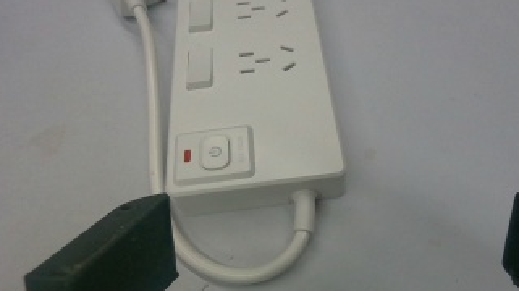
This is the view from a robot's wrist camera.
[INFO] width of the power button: 1.4 centimeters
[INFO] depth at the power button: 16.9 centimeters
